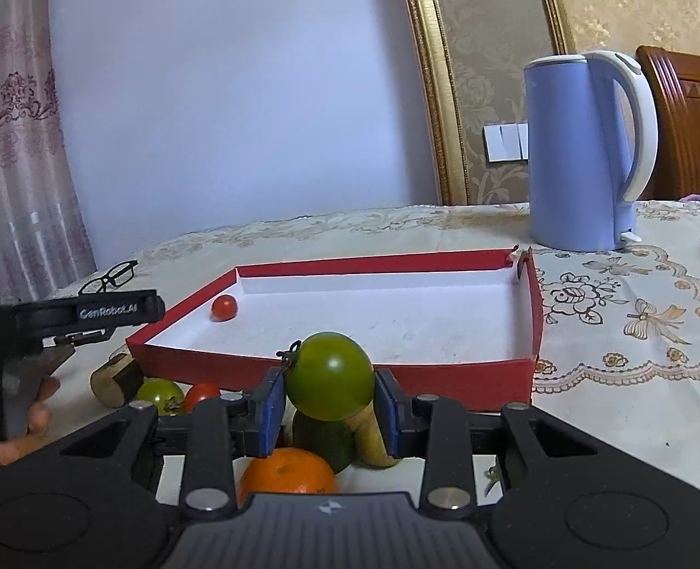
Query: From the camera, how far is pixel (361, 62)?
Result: Its depth is about 98.9 cm.
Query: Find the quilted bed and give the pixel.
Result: I can't answer that: there isn't a quilted bed in the photo.
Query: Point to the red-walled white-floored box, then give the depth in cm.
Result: (388, 316), 35.8 cm
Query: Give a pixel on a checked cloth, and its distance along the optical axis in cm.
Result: The camera can't see the checked cloth from here.
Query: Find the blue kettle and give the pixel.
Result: (582, 155)
